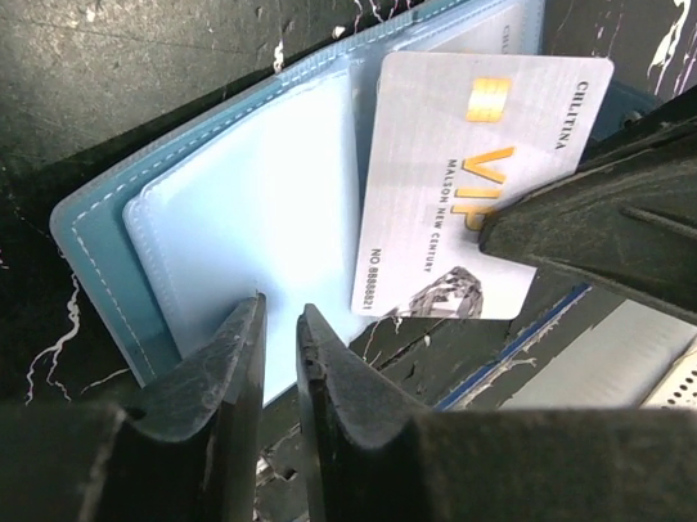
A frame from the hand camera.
Q1. Estimate the left/right move needed to align the gripper with the pale credit card at (482, 116).
Options: left 51 mm | right 51 mm
A1. right 51 mm

Q2. Estimate the left/right move needed to align the gripper with the soft blue bifold card holder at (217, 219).
A2. left 13 mm

Q3. What forward advance puts the fingertips level with the pale credit card at (482, 116)?
Options: 31 mm | 62 mm
A3. 31 mm

